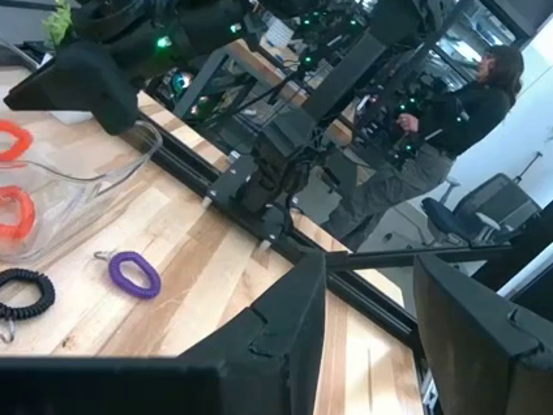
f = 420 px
quick q: the spot at [411, 315] under 120 cm from the cam?
A) Yes B) No

A

Looking at this photo, what's the depth of the spot at [254, 342]?
A) 2 cm B) 6 cm C) 11 cm D) 3 cm

B

Between the spot at [205, 82] and the spot at [539, 115], what's closest to the camera?
A) the spot at [539, 115] B) the spot at [205, 82]

B

